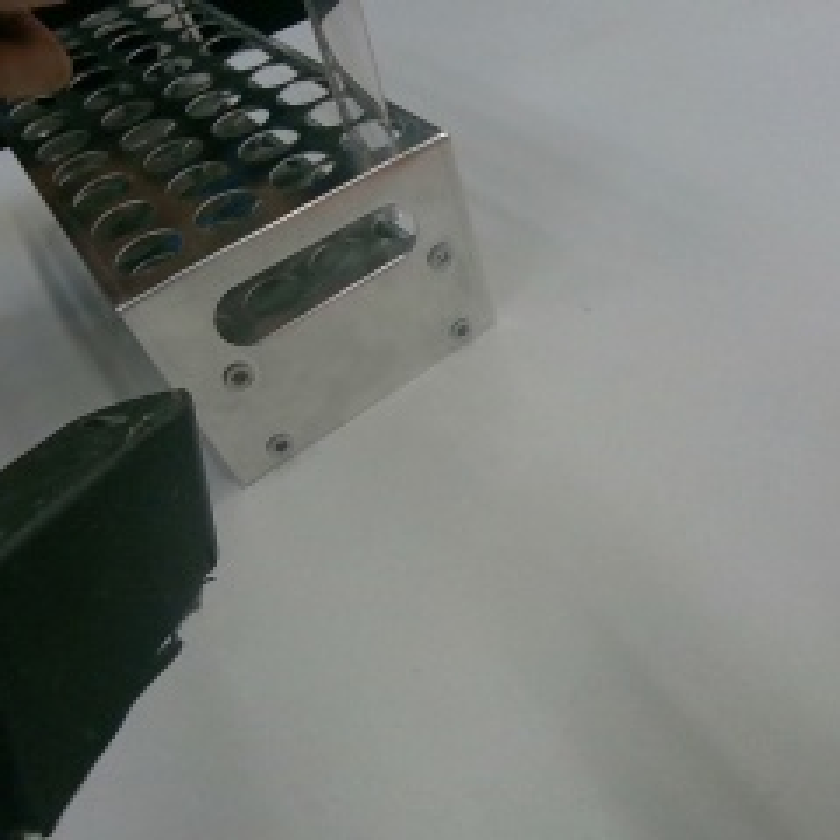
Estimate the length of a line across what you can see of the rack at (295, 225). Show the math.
True span ≈ 9.2 cm
Opposite edges: (102, 292), (389, 104)
Span in the image = √((389 - 102)² + (292 - 104)²) = 343 px
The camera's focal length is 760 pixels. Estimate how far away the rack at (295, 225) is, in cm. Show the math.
Depth = focal length × true span / span in the image = 760 × 9.2 / 343 = 20.4 cm
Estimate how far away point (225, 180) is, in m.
0.217
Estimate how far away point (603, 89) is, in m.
0.371
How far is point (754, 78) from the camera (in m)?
0.353
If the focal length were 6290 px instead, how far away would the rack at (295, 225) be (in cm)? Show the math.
Depth = focal length × true span / span in the image = 6290 × 9.2 / 343 = 168.7 cm
